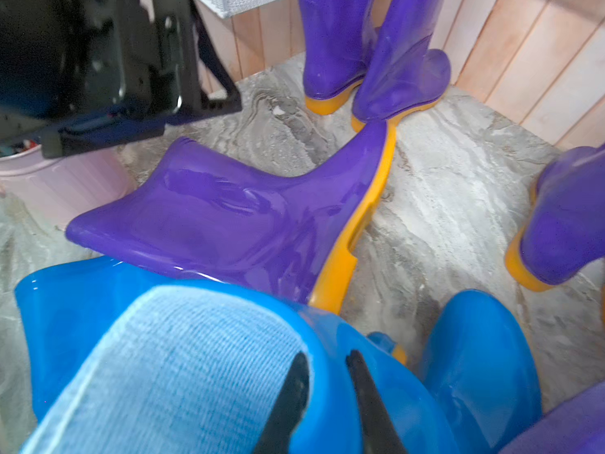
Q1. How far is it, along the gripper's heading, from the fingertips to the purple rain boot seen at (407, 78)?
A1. 36.4 centimeters along the approach axis.

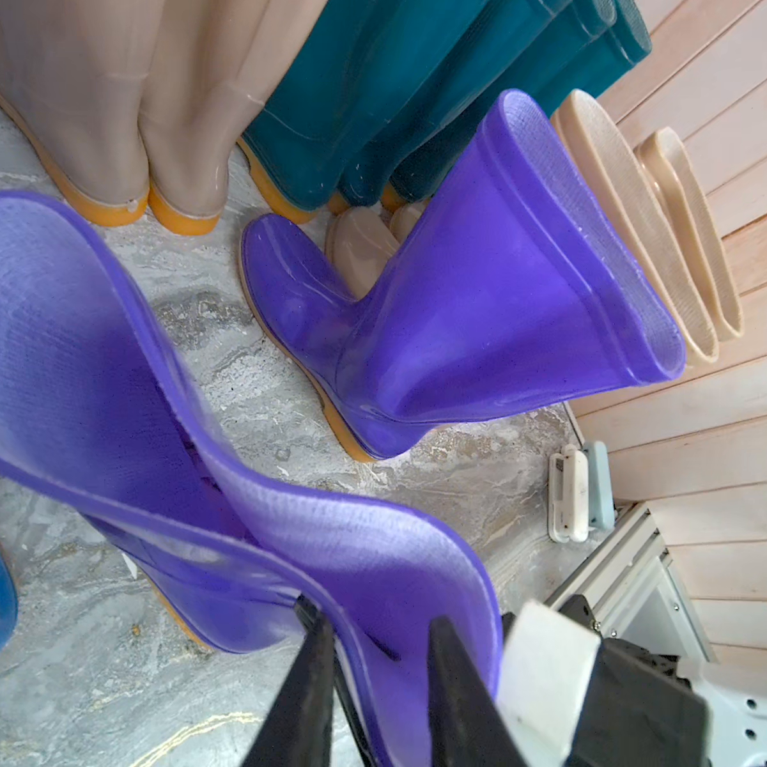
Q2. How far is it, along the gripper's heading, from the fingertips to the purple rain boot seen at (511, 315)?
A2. 16.9 centimeters along the approach axis.

